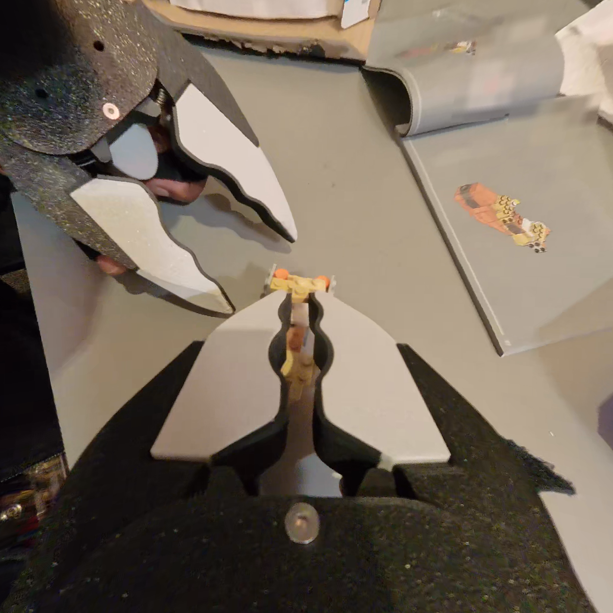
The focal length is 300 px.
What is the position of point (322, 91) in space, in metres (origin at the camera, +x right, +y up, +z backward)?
(0.014, 0.187, -0.269)

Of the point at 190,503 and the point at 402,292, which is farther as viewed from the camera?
the point at 402,292

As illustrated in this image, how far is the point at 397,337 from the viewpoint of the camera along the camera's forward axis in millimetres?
198

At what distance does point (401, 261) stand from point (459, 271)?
4.1 cm

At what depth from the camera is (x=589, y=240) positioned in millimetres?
226

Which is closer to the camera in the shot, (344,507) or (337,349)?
(344,507)

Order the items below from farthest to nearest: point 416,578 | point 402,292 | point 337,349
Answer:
1. point 402,292
2. point 337,349
3. point 416,578

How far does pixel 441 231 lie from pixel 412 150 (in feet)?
0.241

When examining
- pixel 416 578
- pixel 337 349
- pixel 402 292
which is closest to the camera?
pixel 416 578

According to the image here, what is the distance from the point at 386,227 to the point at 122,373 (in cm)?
20.4

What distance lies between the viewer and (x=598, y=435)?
7.19 inches

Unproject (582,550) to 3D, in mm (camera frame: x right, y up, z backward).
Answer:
(150, -133, -162)

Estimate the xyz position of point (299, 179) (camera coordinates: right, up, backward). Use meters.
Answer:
(-0.006, 0.098, -0.237)

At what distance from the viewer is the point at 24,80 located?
0.115 m

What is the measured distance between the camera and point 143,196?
5.61 inches

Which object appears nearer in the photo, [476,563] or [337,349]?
[476,563]

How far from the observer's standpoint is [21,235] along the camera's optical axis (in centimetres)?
20.9

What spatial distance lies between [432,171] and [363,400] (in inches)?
8.85

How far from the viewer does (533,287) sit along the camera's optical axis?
0.210 metres

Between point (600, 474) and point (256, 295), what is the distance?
232 millimetres

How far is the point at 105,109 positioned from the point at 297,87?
0.195 m

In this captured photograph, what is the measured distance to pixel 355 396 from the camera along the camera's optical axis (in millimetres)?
77

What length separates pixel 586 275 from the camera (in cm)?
21.6
